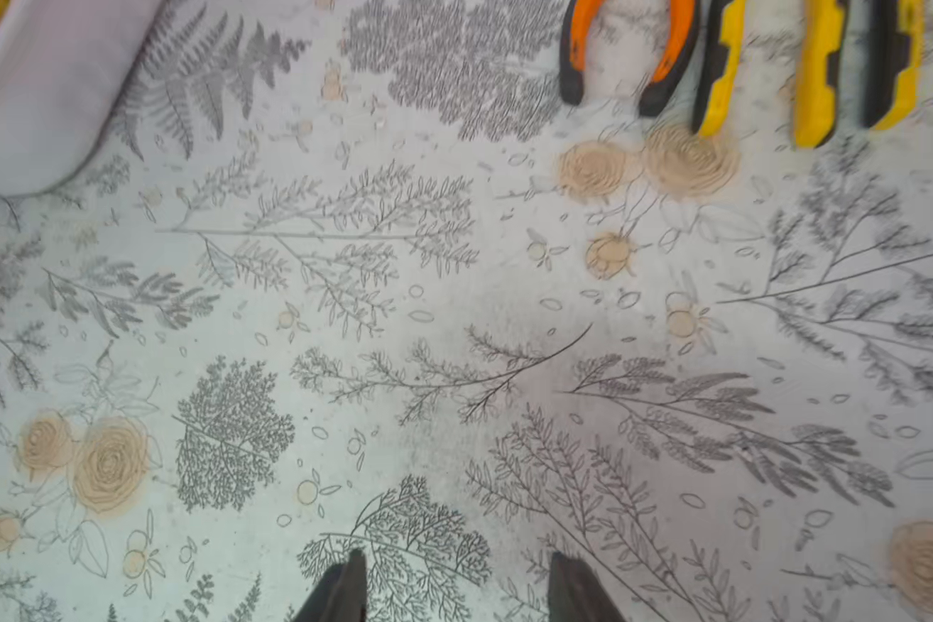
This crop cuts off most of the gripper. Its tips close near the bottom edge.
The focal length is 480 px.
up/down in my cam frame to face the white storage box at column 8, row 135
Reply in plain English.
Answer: In the camera picture, the vertical way to aim at the white storage box is up.
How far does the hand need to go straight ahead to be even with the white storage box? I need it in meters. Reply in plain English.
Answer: Ignoring sideways offset, the white storage box is ahead of the fingertips along the approach axis by 0.184 metres.
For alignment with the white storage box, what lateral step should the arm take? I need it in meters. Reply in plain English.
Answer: To line the gripper up with the white storage box, it needs to move 0.220 metres to the left.
